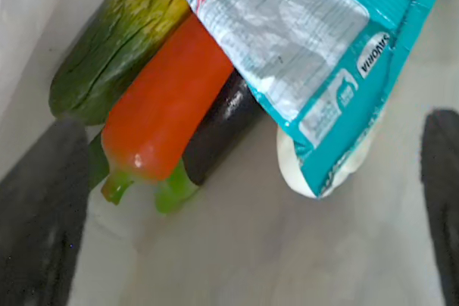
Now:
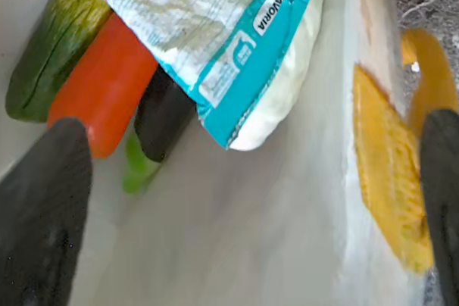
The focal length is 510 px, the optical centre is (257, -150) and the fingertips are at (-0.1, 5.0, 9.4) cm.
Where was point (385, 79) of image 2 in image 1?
out of view
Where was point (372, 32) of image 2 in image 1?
out of view
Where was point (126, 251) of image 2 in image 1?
[151, 277]
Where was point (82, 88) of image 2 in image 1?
[145, 102]
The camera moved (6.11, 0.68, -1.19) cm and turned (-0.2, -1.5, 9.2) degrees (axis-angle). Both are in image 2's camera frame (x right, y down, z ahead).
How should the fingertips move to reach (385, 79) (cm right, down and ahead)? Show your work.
Match in image 1: out of view, so can't triangulate
Depth ≈ 12.4 cm
Right of the camera ≈ 3.1 cm
Down from the camera ≈ 5.2 cm
From the fingertips = (right, down, depth) - fingertips = (3.1, 5.2, 12.4) - (-0.1, 5.0, 9.4) = (3.2, 0.2, 3.0) cm
Would the fingertips close on that exact spot? no
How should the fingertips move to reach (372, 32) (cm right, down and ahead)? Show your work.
Match in image 1: out of view, so can't triangulate
Depth ≈ 12.6 cm
Right of the camera ≈ 2.8 cm
Down from the camera ≈ 4.2 cm
From the fingertips = (right, down, depth) - fingertips = (2.8, 4.2, 12.6) - (-0.1, 5.0, 9.4) = (2.9, -0.8, 3.2) cm
Would the fingertips close on that exact spot? no
